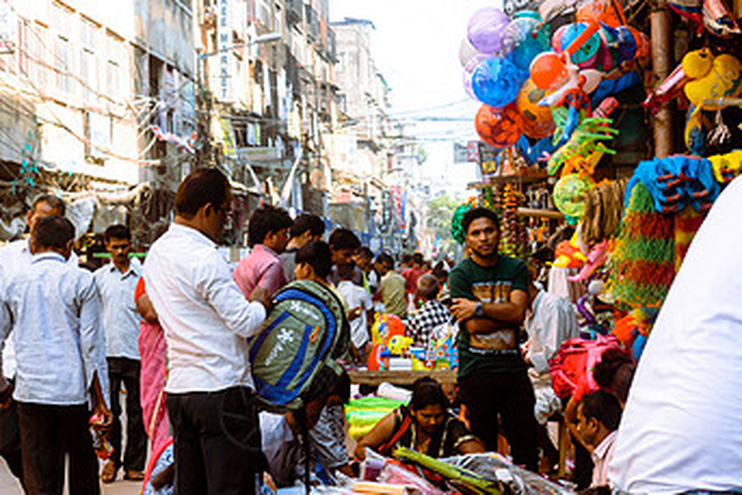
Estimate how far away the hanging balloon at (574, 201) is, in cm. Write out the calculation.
Endpoints: (583, 176), (567, 223)
Actual span ≈ 31.4 cm
Apparent span = sqrt((583 - 567)^2 + (223 - 176)^2) = 50 px
Focal length ≈ 1120 px
Distance from the camera = focal length * actual span / apparent span = 1120 * 31.4 / 50 = 703.4 cm
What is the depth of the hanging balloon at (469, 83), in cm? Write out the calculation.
Endpoints: (465, 70), (472, 99)
Actual span ≈ 26.3 cm
Apparent span = sqrt((472 - 465)^2 + (99 - 70)^2) = 30 px
Distance from the camera = focal length * actual span / apparent span = 1120 * 26.3 / 30 = 981.9 cm
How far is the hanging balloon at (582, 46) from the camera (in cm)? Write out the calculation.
Endpoints: (558, 41), (601, 41)
Actual span ≈ 27.2 cm
Apparent span = 601 - 558 = 43 px
Distance from the camera = focal length * actual span / apparent span = 1120 * 27.2 / 43 = 708.5 cm
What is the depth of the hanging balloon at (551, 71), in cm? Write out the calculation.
Endpoints: (529, 72), (568, 72)
Actual span ≈ 27.5 cm
Apparent span = 568 - 529 = 39 px
Distance from the camera = focal length * actual span / apparent span = 1120 * 27.5 / 39 = 789.7 cm
